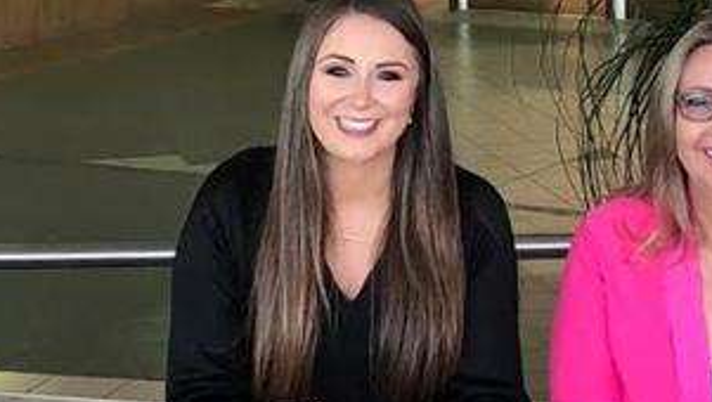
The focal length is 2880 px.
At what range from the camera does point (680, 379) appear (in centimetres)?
408

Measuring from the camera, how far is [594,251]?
13.7 feet

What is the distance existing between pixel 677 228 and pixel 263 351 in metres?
0.63

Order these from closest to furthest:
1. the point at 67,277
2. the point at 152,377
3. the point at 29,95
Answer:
the point at 152,377, the point at 67,277, the point at 29,95

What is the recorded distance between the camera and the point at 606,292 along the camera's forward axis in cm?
414

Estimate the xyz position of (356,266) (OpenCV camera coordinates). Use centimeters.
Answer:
(0, 9, 414)

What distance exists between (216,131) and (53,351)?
13.8 ft

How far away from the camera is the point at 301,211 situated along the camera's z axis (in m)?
4.08

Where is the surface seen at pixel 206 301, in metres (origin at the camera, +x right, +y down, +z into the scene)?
(-0.21, 0.14, 4.11)

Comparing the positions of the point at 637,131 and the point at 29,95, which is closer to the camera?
the point at 637,131

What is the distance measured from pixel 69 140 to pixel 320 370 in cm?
957

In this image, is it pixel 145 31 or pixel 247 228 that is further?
pixel 145 31

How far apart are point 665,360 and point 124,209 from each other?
808 centimetres

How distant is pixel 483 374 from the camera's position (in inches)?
163

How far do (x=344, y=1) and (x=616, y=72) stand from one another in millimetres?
2823

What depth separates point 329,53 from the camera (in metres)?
4.11

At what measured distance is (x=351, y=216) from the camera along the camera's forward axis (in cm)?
416

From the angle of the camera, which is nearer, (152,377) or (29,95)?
(152,377)

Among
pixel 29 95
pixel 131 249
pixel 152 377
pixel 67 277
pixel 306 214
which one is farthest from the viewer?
pixel 29 95

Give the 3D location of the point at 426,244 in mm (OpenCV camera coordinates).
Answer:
(101, 62, 4094)

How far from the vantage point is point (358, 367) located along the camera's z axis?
4.10 metres

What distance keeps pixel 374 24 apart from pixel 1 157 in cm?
934

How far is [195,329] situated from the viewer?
162 inches
